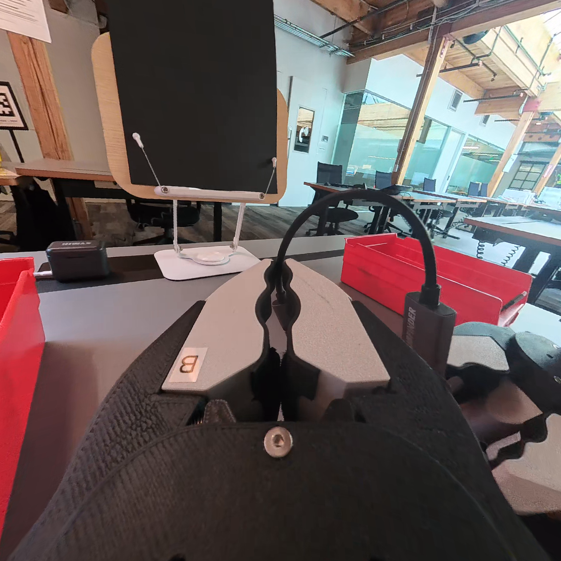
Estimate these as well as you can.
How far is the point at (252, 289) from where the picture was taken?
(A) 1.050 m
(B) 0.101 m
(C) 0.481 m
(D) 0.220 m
(B) 0.101 m
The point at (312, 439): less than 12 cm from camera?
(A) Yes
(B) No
(A) Yes
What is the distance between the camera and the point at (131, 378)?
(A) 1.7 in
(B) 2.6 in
(B) 2.6 in
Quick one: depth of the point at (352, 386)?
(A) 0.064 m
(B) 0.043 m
(A) 0.064 m
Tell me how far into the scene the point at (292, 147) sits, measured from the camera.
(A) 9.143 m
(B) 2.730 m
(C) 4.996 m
(C) 4.996 m
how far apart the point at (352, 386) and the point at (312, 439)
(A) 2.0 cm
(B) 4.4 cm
(A) 2.0 cm
